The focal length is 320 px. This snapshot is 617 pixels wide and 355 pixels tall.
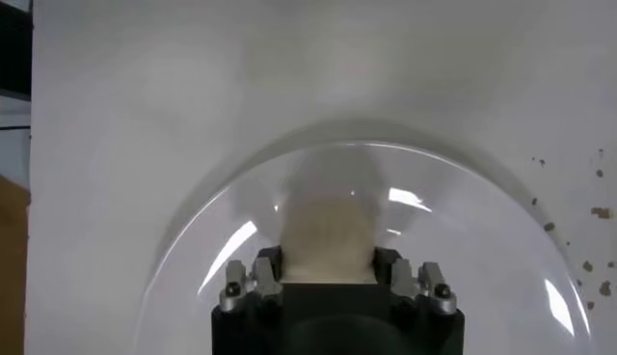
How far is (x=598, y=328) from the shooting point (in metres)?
0.23

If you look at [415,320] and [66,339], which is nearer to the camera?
[415,320]

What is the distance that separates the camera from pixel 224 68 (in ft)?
0.81

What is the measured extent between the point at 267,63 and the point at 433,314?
20.6 centimetres

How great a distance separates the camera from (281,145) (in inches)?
9.63

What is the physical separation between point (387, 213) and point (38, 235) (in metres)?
0.27

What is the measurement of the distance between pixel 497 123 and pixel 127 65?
0.966 feet

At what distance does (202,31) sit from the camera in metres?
0.25

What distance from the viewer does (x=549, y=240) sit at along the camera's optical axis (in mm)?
223

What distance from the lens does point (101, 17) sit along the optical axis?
0.25 m

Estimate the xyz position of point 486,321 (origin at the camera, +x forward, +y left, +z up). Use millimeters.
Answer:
(233, -130, -106)

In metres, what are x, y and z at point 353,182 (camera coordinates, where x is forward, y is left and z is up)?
(0.232, -0.030, -0.003)

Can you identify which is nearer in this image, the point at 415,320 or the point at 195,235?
the point at 415,320

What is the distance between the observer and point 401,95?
0.800ft

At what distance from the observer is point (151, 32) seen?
25.1 cm

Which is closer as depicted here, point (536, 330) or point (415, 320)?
point (415, 320)

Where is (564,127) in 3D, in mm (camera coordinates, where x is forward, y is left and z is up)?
(240, -193, 39)

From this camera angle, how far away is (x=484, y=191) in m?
0.23

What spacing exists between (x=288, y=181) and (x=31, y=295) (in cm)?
21.9

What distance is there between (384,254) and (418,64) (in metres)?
0.15

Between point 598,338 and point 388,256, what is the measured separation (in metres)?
0.18
